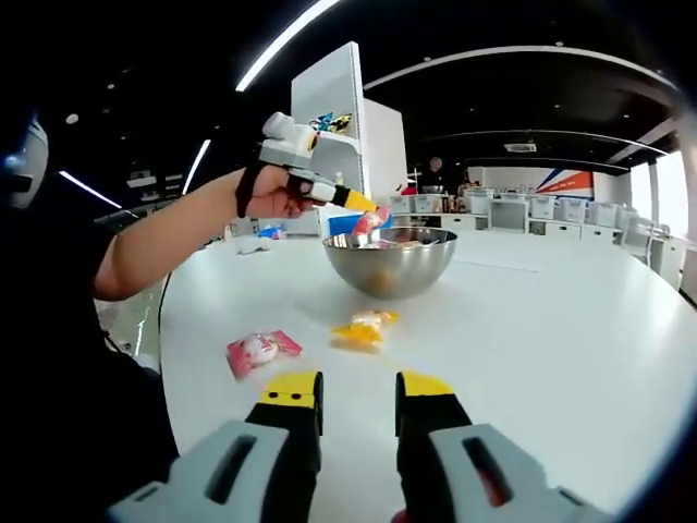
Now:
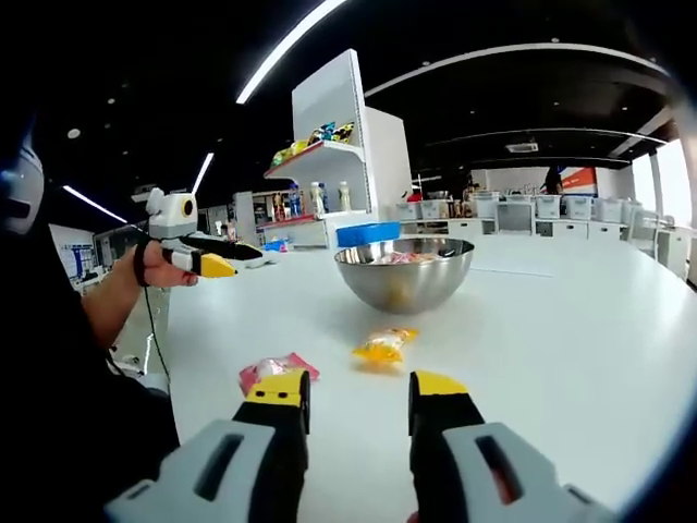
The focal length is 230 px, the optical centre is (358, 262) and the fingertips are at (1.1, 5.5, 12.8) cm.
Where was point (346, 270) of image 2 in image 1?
[333, 254]
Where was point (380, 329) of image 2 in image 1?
[362, 310]
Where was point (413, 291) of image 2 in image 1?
[395, 276]
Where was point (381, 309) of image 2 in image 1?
[365, 292]
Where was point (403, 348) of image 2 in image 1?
[383, 328]
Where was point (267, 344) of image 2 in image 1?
[253, 321]
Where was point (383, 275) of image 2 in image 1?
[367, 258]
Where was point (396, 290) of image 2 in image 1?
[379, 274]
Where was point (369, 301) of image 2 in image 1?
[353, 283]
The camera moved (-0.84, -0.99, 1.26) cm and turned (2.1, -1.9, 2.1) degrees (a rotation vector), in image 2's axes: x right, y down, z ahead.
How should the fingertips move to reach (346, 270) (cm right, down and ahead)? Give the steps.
In image 1: (333, 254)
Lens distortion: small
With the camera's turn undone = (333, 254) rotated by (-2.1, 1.9, -2.1) degrees = (341, 263)
Shift in y = 263 - 270 = -7 px, too small to triangulate
Depth ≈ 28.2 cm
Right of the camera = (x - centre x) * depth / focal length = (346 - 358) * 28.2 / 230 = -1.5 cm
Down from the camera = (y - centre y) * depth / focal length = (270 - 262) * 28.2 / 230 = 1.0 cm
Offset = (right, down, depth) - fingertips = (-1.5, 1.0, 28.2) - (1.1, 5.5, 12.8) = (-2.6, -4.5, 15.4) cm
Between the fingers? no
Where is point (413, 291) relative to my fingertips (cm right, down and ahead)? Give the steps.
In image 1: (395, 276)
Lens distortion: small
With the camera's turn undone = (395, 276) rotated by (-2.1, 1.9, -2.1) degrees = (404, 283)
Shift in x = 404 - 413 = -9 px, too small to triangulate
Depth ≈ 25.1 cm
Right of the camera ≈ 6.1 cm
Down from the camera ≈ 3.3 cm
Offset = (right, down, depth) - fingertips = (6.1, 3.3, 25.1) - (1.1, 5.5, 12.8) = (5.0, -2.2, 12.3) cm
Between the fingers? no
